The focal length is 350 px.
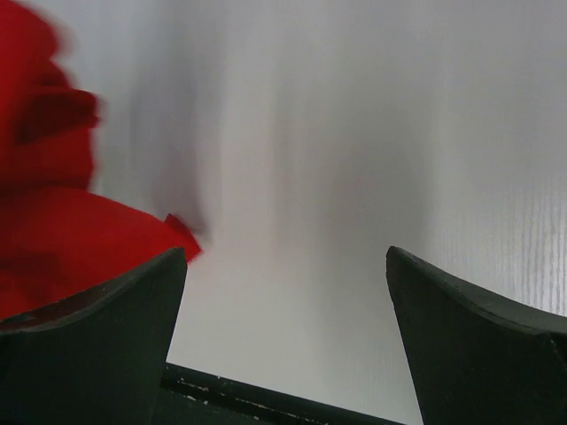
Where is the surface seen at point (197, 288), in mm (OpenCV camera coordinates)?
(-117, 95, 449)

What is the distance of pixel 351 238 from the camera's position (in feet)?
1.16

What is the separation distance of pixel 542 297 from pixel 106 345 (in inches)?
12.59

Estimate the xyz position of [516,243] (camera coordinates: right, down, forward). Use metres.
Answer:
(0.191, 0.024, 0.287)

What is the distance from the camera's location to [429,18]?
317mm

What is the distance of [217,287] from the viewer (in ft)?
1.42

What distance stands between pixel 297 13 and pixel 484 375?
1.314 ft

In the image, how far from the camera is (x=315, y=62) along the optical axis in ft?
1.21

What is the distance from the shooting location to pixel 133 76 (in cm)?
50.3

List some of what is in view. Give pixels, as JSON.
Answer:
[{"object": "red shirt", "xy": [53, 222]}]

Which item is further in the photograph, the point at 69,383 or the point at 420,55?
the point at 420,55

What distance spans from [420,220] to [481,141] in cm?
8.5

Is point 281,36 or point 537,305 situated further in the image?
point 281,36

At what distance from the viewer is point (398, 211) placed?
33.1cm

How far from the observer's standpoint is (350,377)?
35.5 cm

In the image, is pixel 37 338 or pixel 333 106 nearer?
pixel 37 338

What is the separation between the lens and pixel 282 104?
0.39 m

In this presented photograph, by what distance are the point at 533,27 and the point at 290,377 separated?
0.41 meters
